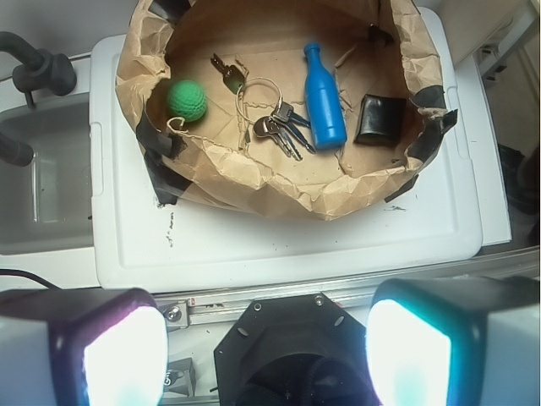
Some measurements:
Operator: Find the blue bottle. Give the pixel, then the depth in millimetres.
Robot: (x=323, y=100), 280 mm
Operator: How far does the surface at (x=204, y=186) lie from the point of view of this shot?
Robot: 199 mm
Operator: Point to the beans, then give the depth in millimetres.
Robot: not in this picture
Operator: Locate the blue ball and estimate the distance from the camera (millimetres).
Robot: no blue ball in this image
